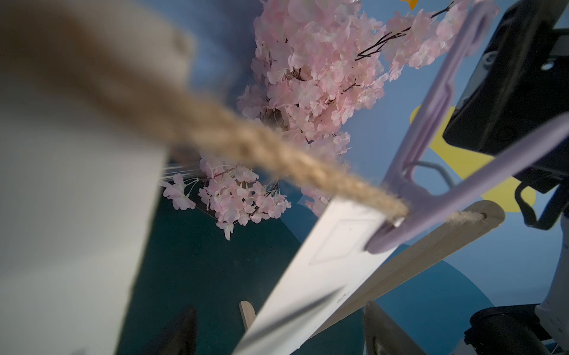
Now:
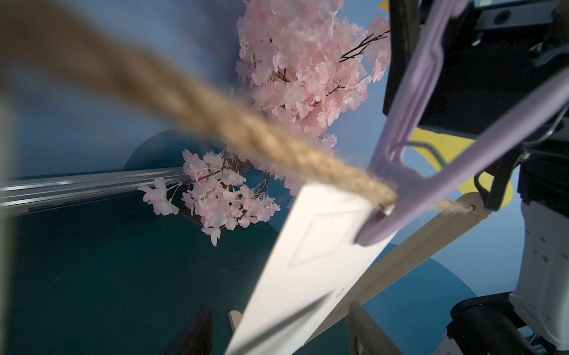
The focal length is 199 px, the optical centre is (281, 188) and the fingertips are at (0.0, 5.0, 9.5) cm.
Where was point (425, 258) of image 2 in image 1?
[434, 262]
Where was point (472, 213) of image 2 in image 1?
[481, 222]
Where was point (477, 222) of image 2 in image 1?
[487, 231]
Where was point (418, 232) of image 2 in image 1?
[427, 237]
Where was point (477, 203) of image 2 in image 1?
[489, 211]
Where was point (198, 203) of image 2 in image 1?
[213, 198]
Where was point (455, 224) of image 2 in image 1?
[463, 232]
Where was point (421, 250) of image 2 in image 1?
[429, 254]
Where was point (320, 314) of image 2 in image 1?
[328, 309]
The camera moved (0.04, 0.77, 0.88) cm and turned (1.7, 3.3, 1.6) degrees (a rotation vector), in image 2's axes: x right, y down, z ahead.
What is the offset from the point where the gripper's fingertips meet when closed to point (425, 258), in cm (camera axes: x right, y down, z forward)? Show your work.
In image 1: (434, 262)
Lens distortion: small
Corrected for the turn = (434, 262) rotated by (-1.7, -3.3, -1.6) degrees = (420, 262)
Shift in x = 420 - 425 = -5 px, too small to triangulate
Depth: about 21.8 cm
Right of the camera: about 15.8 cm
Down from the camera: about 7.1 cm
Offset = (right, down, depth) - fingertips = (15.8, 7.1, 21.8) - (0.0, 5.0, 9.5) = (15.8, 2.1, 12.3) cm
Would closing now pinch that exact spot? no
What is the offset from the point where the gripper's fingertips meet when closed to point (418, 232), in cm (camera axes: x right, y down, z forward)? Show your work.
In image 1: (427, 237)
Lens distortion: small
Corrected for the turn = (427, 237) rotated by (-1.7, -3.3, -1.6) degrees = (412, 237)
Shift in x = 412 - 418 = -6 px, too small to triangulate
Depth: about 22.1 cm
Right of the camera: about 15.2 cm
Down from the camera: about 4.5 cm
Offset = (right, down, depth) - fingertips = (15.2, 4.5, 22.1) - (0.0, 5.0, 9.5) = (15.2, -0.5, 12.6) cm
Would closing now pinch that exact spot? no
